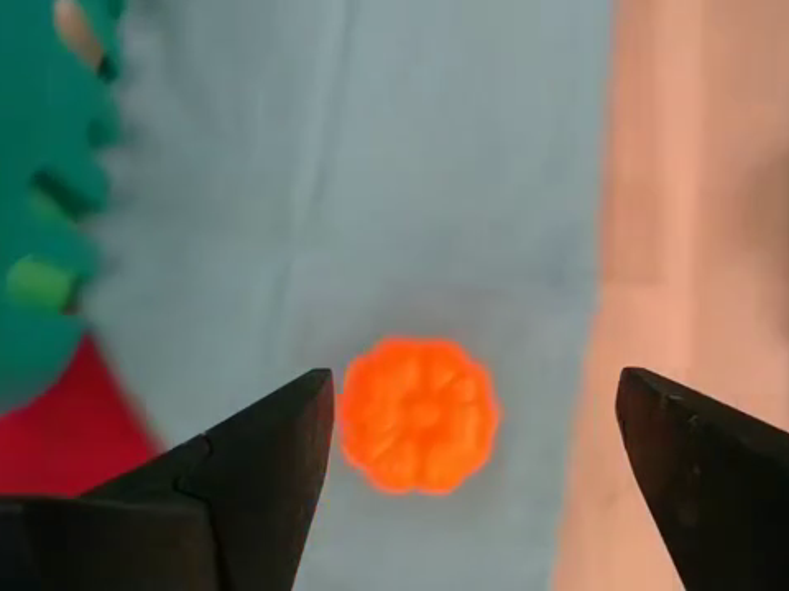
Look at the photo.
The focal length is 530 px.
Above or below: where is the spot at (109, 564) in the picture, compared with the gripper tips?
In the picture, the spot at (109, 564) is below the gripper tips.
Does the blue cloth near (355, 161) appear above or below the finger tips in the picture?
The blue cloth near (355, 161) appears above the finger tips in the picture.
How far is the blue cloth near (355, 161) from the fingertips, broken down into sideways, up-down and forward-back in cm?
The blue cloth is 3 cm left, 4 cm up and 12 cm forward.
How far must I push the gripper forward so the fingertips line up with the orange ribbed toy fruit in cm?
About 4 cm.
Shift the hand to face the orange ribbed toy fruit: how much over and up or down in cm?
1 cm left and 3 cm down to line up with the orange ribbed toy fruit.
